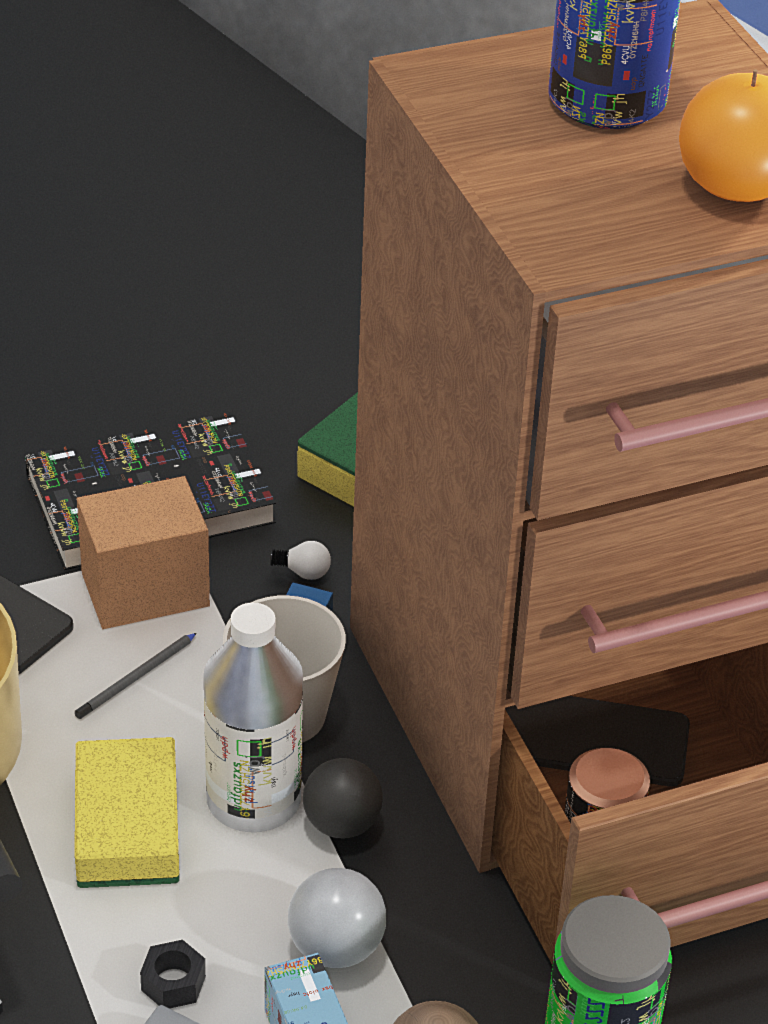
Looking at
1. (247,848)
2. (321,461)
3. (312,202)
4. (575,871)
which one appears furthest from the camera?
(312,202)

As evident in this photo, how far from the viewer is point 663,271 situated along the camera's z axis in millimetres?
1375

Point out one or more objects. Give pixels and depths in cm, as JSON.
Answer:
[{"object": "nut", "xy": [173, 960], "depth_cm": 161.3}, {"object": "ball", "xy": [342, 798], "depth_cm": 167.2}]

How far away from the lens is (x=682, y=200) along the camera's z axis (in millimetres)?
1423

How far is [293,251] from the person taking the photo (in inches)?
87.84

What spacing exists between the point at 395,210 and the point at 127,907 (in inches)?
20.31

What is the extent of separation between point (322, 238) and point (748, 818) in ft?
2.855

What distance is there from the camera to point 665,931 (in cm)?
148.5

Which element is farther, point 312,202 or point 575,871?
point 312,202

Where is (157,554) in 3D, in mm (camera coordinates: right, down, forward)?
(-172, 32, 1822)

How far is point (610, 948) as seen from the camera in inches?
58.02

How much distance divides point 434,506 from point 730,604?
211 mm

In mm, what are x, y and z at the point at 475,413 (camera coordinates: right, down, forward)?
(57, -61, 1484)

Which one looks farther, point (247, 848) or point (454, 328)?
point (247, 848)

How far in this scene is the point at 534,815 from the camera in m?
1.590

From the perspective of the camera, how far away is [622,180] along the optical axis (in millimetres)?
1436

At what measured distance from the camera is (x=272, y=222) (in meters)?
2.264

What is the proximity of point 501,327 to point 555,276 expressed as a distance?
0.195 ft
